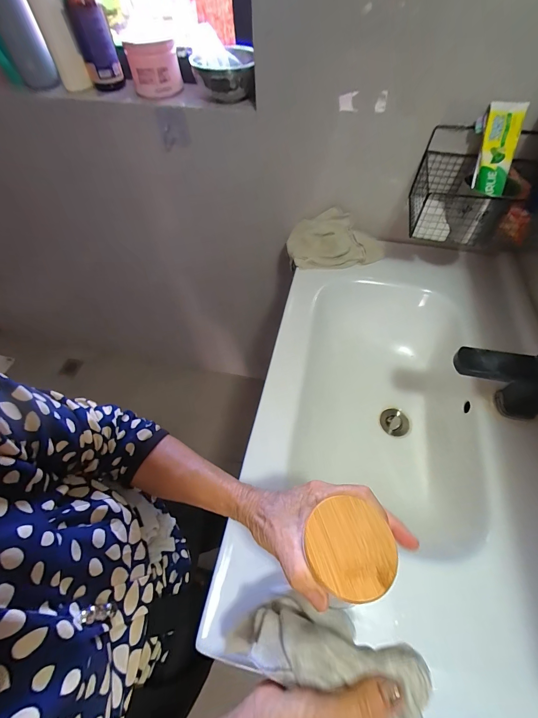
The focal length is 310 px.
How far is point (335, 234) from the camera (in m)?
0.672
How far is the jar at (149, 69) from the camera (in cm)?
61.9
